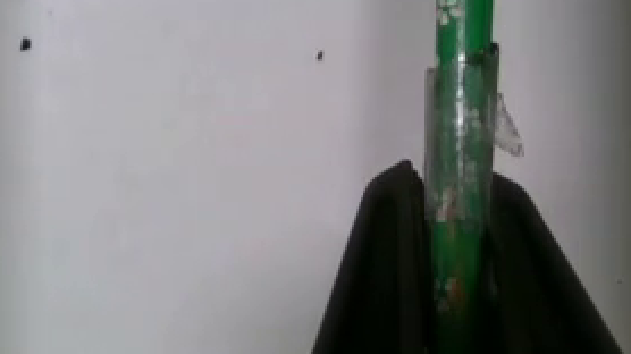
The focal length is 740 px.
- depth of the drawer floor located at x=125, y=144
A) 0.755 m B) 0.495 m C) 0.213 m D) 0.325 m
- C) 0.213 m
- Measure the drawer floor located at x=125, y=144 to point x=107, y=132, straight line.
- 0.006 m
- camera to point x=139, y=137 distance pls
A) 0.105 m B) 0.213 m C) 0.434 m D) 0.052 m
- B) 0.213 m
- Along the viewing direction, how far away is point x=107, y=132?
A) 0.043 m B) 0.214 m C) 0.073 m D) 0.125 m
- B) 0.214 m
- Work out how far point x=198, y=69 is from the camera's viewpoint.
A) 0.215 m B) 0.153 m
- A) 0.215 m
- Let me know whether point x=255, y=284 is farther from the camera than 0.1 m.
A) No B) Yes
- B) Yes
- Tell me the distance from the camera to point x=28, y=57.
A) 0.076 m B) 0.107 m C) 0.152 m D) 0.216 m
- D) 0.216 m
- So how far away from us is point x=219, y=55 in this picture?
A) 0.351 m B) 0.216 m
- B) 0.216 m
